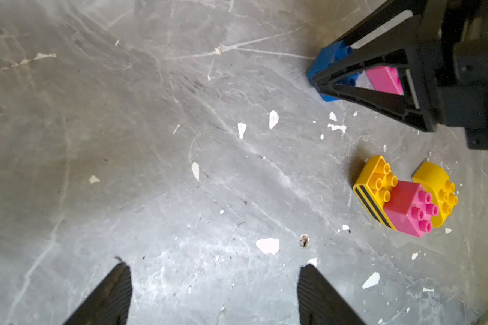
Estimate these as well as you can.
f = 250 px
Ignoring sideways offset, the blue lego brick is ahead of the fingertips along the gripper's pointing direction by 5.2 inches.
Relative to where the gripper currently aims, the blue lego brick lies 3.6 inches right and 2.2 inches up.
